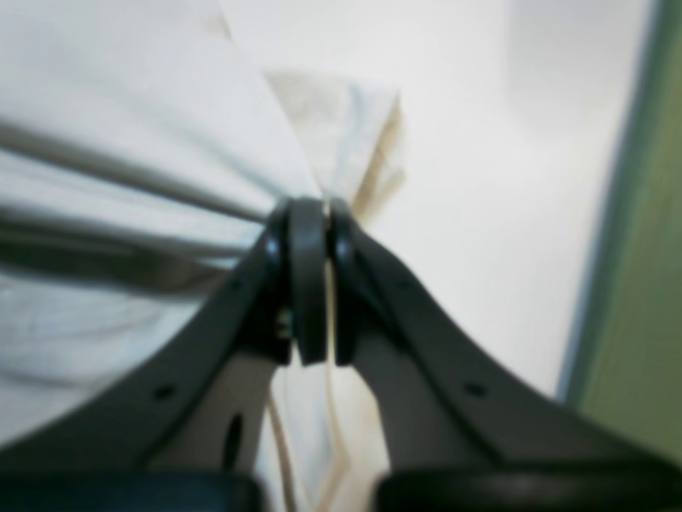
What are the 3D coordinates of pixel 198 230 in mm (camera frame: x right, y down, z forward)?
(-49, -9, 132)

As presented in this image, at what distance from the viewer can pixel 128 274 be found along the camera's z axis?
13.0 cm

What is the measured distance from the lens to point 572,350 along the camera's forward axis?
22.4 cm

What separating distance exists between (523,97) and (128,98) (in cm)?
18.2

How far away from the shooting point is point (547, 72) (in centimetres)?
20.7

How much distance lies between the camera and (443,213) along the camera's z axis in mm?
191

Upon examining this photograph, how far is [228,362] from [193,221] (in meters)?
0.08

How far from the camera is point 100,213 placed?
0.12 meters

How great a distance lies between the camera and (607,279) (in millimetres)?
228

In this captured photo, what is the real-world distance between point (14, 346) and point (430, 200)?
17.0 centimetres

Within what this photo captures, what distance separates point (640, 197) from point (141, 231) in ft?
0.86

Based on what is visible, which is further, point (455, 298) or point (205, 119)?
point (455, 298)

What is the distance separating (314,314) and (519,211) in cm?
15.4

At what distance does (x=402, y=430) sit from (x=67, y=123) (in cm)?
12.8

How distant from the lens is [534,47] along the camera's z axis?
0.20 metres

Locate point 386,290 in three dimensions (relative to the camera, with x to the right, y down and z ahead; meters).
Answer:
(0.010, 0.007, 0.083)

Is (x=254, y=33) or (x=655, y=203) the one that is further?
(x=655, y=203)

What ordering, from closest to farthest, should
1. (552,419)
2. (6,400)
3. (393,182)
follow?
(552,419), (6,400), (393,182)

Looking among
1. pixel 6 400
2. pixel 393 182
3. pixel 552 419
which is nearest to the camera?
pixel 552 419

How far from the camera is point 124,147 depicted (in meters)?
0.12

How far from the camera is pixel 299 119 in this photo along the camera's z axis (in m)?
0.15

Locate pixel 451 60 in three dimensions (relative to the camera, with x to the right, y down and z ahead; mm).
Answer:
(52, -92, 187)

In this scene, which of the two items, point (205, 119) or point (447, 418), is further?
point (205, 119)
